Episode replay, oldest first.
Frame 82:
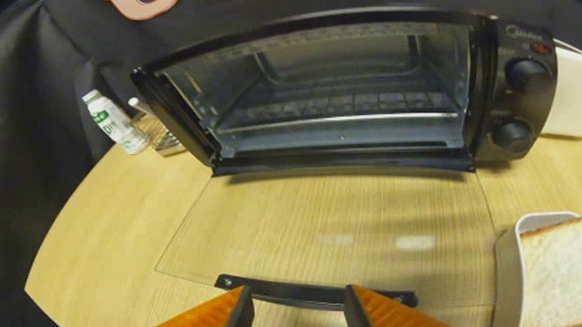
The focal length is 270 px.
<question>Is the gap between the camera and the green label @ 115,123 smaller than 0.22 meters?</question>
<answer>No</answer>
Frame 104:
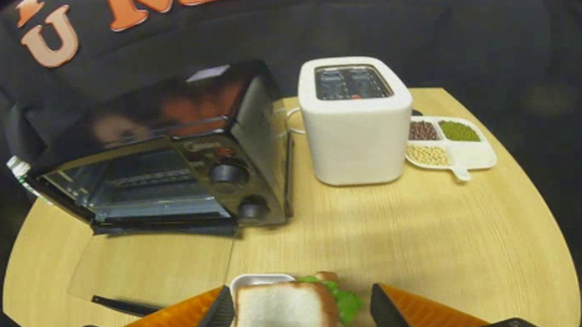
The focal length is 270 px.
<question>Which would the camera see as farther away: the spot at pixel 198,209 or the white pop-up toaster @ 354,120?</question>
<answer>The spot at pixel 198,209</answer>
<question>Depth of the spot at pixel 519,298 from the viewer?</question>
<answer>0.192 meters</answer>
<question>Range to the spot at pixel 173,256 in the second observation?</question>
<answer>0.340 meters</answer>
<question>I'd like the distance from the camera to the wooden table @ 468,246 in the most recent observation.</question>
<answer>0.260 meters</answer>
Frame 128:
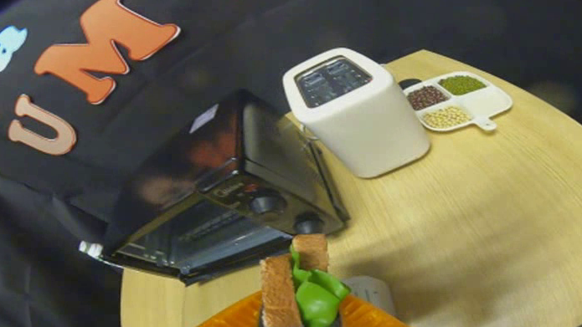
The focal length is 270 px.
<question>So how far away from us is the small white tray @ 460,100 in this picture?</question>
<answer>0.341 meters</answer>
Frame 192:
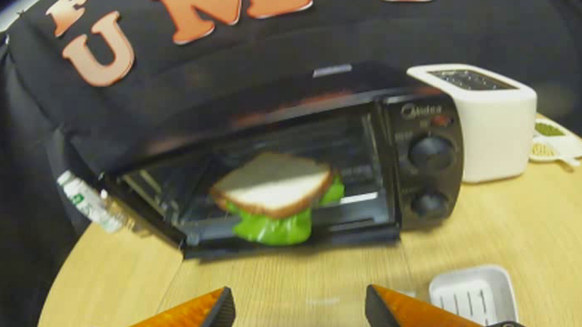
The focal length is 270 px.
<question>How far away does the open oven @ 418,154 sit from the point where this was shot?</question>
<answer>0.193 meters</answer>
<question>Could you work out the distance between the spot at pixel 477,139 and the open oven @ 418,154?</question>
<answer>0.140 meters</answer>
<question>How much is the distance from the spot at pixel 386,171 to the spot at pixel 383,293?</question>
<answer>0.133 meters</answer>
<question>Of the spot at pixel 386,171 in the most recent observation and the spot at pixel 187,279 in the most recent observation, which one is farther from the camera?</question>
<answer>The spot at pixel 187,279 in the most recent observation</answer>
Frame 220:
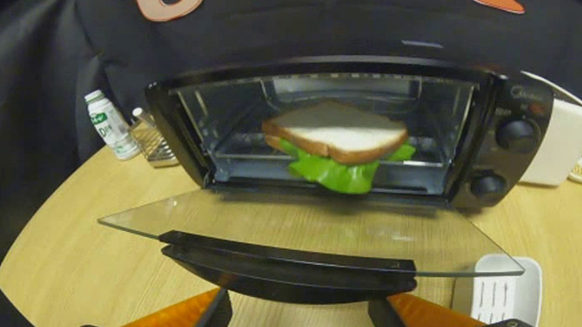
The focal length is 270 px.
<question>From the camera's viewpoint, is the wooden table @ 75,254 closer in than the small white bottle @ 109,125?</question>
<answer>Yes</answer>
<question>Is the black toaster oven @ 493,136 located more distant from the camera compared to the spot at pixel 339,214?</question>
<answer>No</answer>
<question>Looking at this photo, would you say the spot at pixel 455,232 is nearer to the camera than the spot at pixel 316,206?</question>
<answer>Yes</answer>
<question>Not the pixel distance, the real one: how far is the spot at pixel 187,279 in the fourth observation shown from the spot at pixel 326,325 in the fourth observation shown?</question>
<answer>0.213 meters</answer>
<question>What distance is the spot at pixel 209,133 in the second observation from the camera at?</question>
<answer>0.215 meters</answer>
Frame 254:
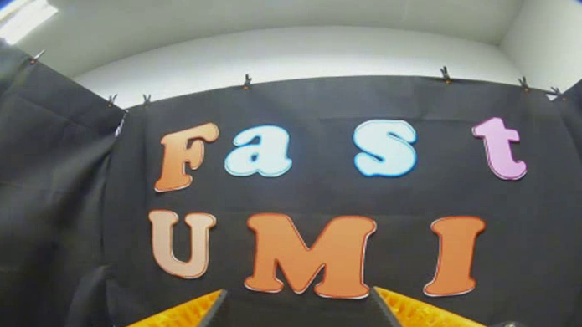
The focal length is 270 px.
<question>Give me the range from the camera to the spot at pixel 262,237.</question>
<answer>0.827 meters</answer>
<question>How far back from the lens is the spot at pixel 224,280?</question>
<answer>0.800 meters</answer>
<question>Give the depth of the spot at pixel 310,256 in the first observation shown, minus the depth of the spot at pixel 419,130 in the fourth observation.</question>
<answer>0.043 meters</answer>
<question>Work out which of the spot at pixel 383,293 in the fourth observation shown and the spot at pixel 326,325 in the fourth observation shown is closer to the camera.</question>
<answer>The spot at pixel 383,293 in the fourth observation shown</answer>
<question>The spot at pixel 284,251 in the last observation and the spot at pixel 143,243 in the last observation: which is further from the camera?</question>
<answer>The spot at pixel 143,243 in the last observation</answer>
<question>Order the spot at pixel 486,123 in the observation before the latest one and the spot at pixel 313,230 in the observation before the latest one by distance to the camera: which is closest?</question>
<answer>The spot at pixel 486,123 in the observation before the latest one</answer>
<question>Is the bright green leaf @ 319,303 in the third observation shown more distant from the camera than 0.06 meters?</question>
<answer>Yes</answer>
